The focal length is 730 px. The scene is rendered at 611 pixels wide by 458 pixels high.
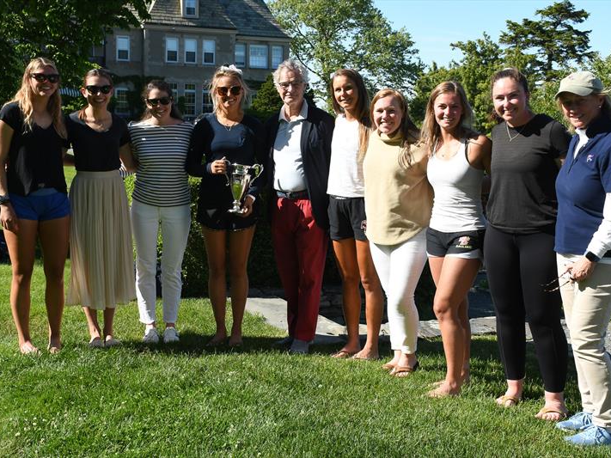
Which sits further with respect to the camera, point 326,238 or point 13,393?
point 326,238

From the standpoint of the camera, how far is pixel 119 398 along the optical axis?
446cm

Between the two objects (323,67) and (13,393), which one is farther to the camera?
(323,67)

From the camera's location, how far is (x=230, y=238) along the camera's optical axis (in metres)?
5.94

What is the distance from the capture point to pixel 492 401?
4.67 m

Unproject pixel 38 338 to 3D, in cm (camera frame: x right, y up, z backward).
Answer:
(-224, -91, -615)

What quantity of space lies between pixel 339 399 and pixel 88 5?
8.84 m

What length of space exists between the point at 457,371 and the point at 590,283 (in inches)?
50.4

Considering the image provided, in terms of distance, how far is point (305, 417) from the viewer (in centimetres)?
418

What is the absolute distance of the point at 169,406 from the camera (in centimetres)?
431

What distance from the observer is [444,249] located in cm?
470

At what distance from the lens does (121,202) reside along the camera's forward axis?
18.9ft

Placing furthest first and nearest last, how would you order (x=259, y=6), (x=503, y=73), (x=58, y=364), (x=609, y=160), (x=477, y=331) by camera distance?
1. (x=259, y=6)
2. (x=477, y=331)
3. (x=58, y=364)
4. (x=503, y=73)
5. (x=609, y=160)

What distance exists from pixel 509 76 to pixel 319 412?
226 centimetres

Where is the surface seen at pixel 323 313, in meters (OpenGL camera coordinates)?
(0.22, -1.04, -9.01)

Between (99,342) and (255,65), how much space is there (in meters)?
43.9

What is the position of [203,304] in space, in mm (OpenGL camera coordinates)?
(-1106, -818, -7928)

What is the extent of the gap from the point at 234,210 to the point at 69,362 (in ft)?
5.32

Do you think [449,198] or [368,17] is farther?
[368,17]

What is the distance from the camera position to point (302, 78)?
18.9 ft

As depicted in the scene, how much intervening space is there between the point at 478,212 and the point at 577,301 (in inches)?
36.8

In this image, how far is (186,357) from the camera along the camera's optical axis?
5.44m

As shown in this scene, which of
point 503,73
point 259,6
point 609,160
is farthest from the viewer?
point 259,6
